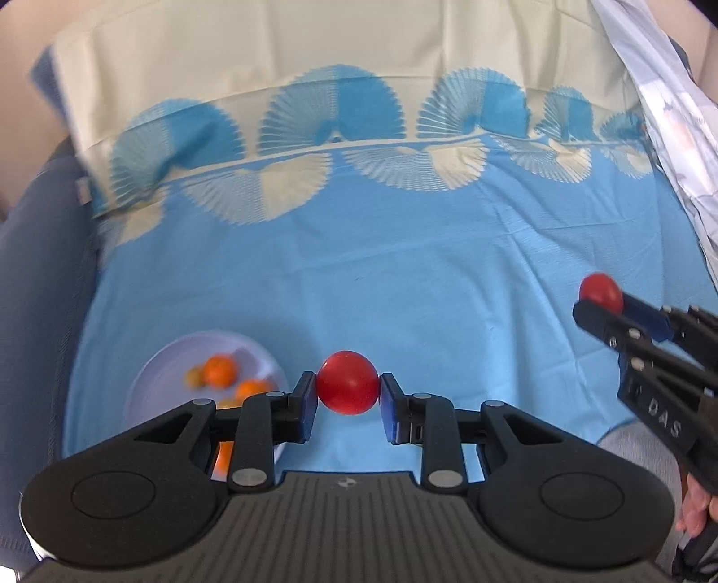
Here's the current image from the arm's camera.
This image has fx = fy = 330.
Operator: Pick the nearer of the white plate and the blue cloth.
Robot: white plate
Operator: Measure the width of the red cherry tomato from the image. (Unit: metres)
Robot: 0.028
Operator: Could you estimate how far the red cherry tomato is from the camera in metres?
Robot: 0.134
